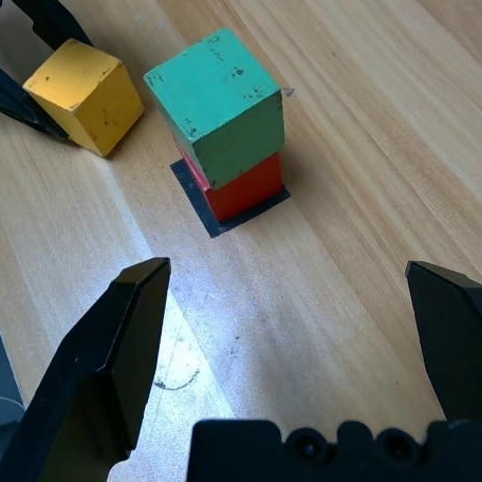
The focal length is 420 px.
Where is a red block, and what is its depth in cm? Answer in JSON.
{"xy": [257, 184], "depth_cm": 21.2}
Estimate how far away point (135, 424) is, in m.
0.094
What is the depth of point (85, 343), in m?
0.085
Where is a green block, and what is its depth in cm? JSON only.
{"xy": [220, 100], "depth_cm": 16.2}
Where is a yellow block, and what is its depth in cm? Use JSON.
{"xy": [84, 87], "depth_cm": 22.1}
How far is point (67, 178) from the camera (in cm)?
24.9
